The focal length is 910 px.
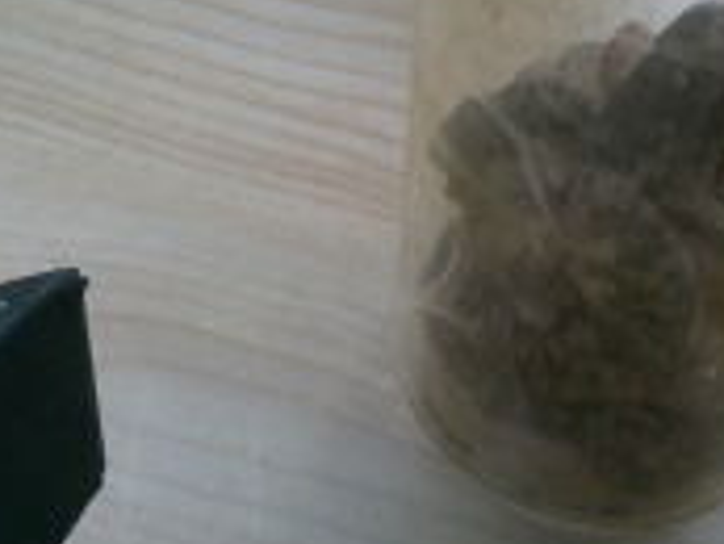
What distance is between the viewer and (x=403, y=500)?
0.435 ft

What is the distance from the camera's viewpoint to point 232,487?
5.29 inches

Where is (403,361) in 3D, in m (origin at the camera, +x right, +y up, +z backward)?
(0.007, -0.014, -0.140)

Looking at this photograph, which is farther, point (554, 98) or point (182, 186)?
point (182, 186)

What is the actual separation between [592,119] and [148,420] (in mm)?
86

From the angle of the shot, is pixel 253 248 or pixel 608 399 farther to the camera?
pixel 253 248

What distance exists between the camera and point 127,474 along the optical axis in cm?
13.6

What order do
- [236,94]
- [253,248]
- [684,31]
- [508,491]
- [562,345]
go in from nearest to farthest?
[684,31] → [562,345] → [508,491] → [253,248] → [236,94]

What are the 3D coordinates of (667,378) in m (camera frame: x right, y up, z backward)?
(0.036, -0.012, -0.103)

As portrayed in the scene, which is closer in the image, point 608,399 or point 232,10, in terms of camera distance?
point 608,399

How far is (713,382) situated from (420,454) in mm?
48

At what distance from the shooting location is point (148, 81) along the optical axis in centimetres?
18.6

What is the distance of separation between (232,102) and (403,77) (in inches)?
1.38

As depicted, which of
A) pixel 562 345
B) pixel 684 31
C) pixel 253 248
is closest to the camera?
pixel 684 31

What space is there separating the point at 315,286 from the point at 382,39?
0.07 metres

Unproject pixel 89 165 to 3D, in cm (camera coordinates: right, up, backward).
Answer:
(-4.9, 2.0, -17.2)

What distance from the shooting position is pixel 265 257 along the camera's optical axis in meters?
0.16

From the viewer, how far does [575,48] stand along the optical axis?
80mm

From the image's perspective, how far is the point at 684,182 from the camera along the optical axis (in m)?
0.08

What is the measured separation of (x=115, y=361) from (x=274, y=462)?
0.03 meters

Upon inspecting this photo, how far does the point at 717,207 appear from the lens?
8.6 cm

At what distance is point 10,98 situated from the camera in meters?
0.18

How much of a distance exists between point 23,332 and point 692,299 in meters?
0.07
